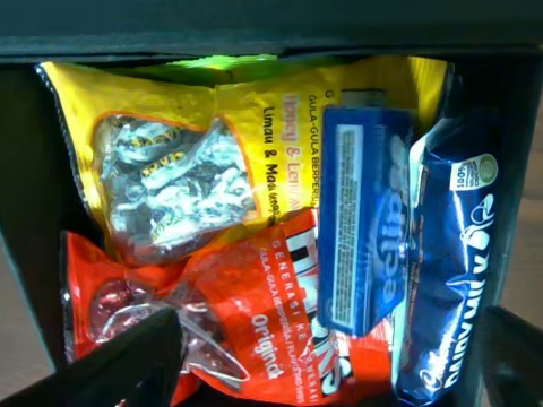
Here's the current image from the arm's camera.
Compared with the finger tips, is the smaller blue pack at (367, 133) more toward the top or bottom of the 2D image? The smaller blue pack at (367, 133) is nearer the top of the 2D image than the finger tips.
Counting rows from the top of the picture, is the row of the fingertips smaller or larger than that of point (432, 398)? The row number is smaller for the fingertips.
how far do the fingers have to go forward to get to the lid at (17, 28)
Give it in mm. 61 millimetres ahead.
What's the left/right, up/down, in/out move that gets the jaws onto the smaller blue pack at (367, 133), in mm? You'd move 13 millimetres to the right, 43 millimetres up and 41 millimetres forward.
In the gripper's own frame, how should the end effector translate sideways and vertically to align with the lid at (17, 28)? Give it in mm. The alignment correction needed for the lid at (17, 28) in gripper coordinates is 102 millimetres to the left and 73 millimetres up.
